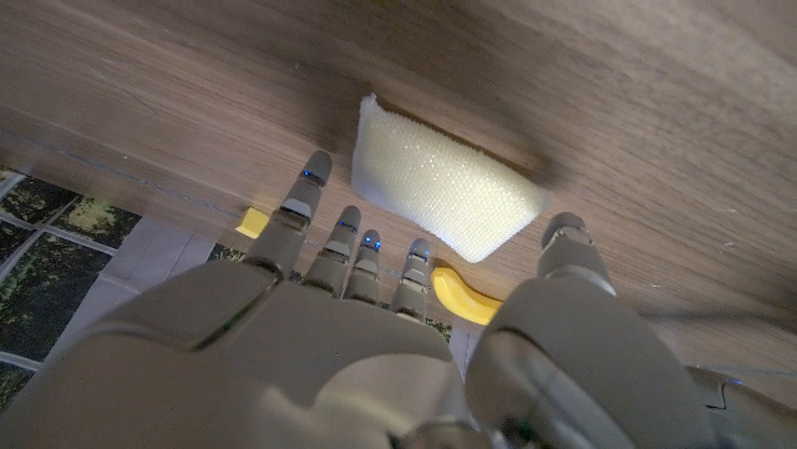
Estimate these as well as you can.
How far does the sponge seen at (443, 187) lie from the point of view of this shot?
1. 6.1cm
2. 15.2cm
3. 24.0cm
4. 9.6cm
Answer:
2
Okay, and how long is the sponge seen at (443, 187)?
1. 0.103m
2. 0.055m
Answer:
1
